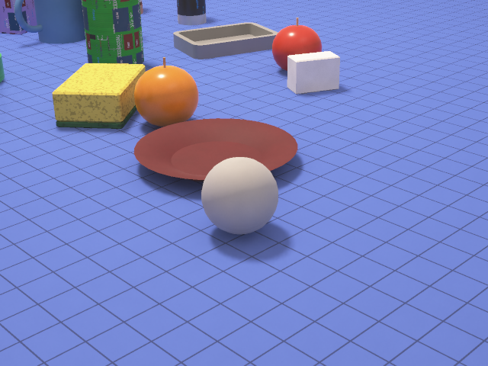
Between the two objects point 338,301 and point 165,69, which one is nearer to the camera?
point 338,301

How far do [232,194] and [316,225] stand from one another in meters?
0.081

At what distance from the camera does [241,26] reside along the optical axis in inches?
43.03

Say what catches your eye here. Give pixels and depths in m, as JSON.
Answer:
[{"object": "sponge", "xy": [97, 96], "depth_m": 0.743}, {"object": "ball", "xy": [239, 195], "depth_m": 0.516}]

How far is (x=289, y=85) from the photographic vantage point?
86.3 cm

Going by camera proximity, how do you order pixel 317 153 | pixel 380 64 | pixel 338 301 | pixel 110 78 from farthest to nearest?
pixel 380 64 → pixel 110 78 → pixel 317 153 → pixel 338 301

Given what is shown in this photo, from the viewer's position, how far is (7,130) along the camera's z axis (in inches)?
29.87

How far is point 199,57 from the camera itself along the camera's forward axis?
99.1cm

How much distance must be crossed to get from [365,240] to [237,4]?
86.2cm

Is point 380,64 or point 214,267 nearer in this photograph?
point 214,267

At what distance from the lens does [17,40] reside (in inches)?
43.55

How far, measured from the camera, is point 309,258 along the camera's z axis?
0.517m

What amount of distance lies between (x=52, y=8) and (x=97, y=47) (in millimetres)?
182

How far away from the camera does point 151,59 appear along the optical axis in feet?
3.272

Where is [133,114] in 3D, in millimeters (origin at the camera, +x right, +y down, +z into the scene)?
(-118, -73, 795)

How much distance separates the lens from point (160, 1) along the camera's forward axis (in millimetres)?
1358

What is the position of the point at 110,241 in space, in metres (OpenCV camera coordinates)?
(-0.098, 0.043, 0.544)

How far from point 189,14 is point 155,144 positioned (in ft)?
1.762
